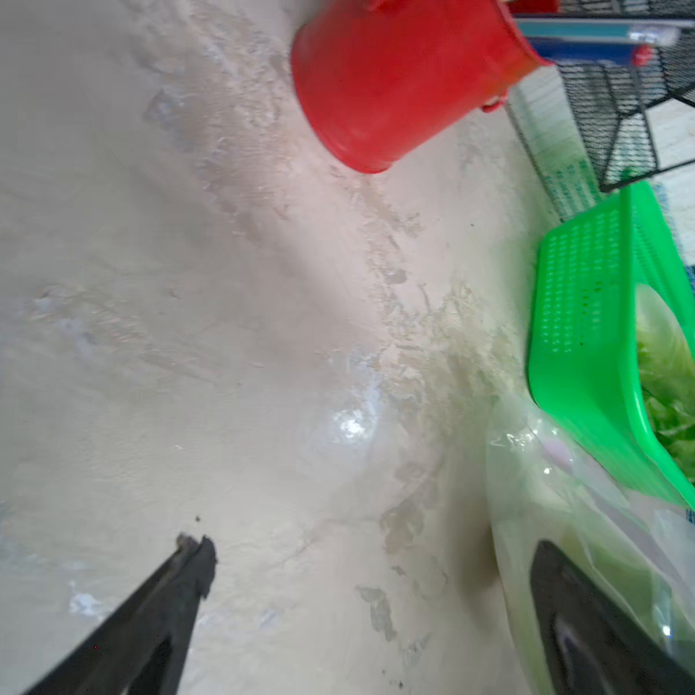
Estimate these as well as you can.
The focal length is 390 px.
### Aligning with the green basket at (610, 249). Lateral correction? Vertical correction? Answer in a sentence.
20.6 cm right and 0.0 cm up should do it.

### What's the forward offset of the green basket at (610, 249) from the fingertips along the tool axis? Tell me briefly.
26.6 cm ahead.

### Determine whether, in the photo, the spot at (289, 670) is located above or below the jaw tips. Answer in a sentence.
In the photo, the spot at (289, 670) is below the jaw tips.

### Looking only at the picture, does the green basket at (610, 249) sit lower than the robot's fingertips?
No.

